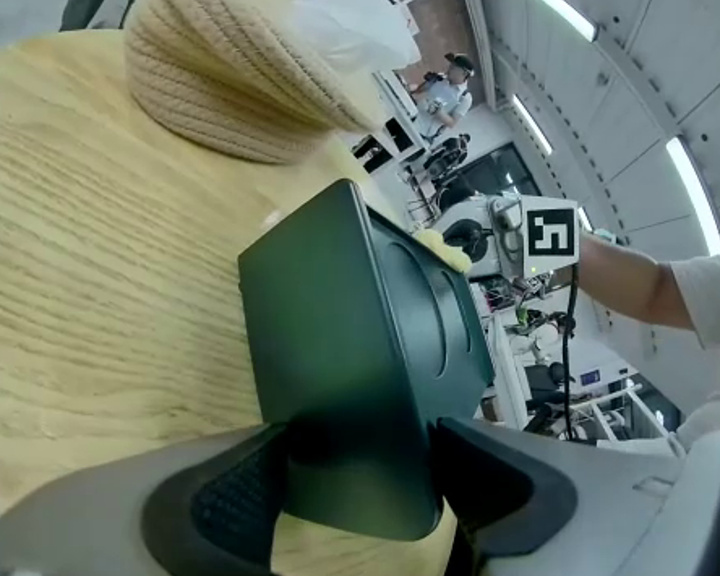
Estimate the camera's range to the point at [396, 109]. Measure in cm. 139.8
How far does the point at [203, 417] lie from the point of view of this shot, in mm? 90
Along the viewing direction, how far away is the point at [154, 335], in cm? 8.3
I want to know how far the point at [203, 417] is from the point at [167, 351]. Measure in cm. 3.4
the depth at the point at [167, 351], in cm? 8.5
